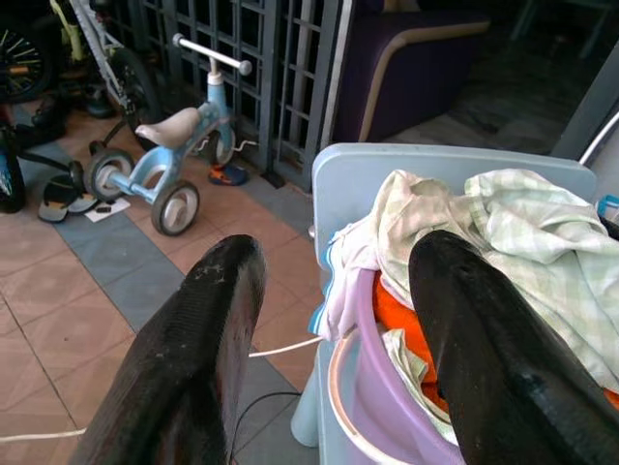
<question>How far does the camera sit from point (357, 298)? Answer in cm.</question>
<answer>36.7 cm</answer>
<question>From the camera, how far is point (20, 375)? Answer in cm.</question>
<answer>89.0 cm</answer>
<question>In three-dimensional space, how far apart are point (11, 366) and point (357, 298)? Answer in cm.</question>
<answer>94.5 cm</answer>
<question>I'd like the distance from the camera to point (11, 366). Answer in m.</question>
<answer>0.899 m</answer>
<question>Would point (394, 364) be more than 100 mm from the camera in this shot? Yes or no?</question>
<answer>yes</answer>
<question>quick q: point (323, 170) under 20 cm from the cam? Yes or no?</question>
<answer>no</answer>
